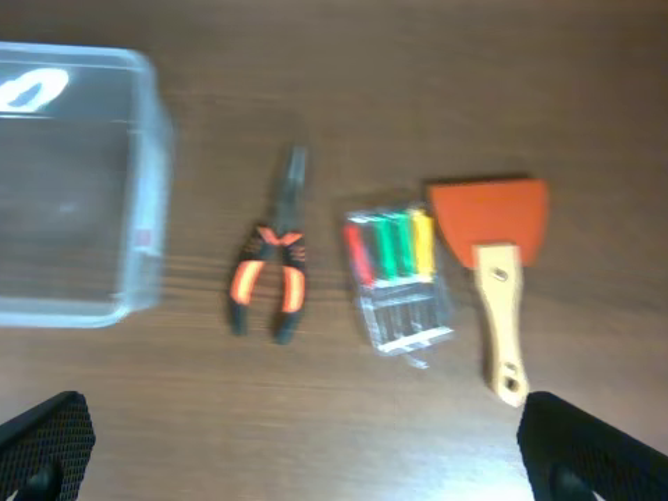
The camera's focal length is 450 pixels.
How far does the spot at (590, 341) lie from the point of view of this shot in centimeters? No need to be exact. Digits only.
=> 40
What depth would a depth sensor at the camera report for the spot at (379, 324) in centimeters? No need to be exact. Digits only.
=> 38
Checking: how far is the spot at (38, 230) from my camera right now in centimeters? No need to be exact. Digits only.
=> 37
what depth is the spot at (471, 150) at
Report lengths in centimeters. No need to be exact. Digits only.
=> 41
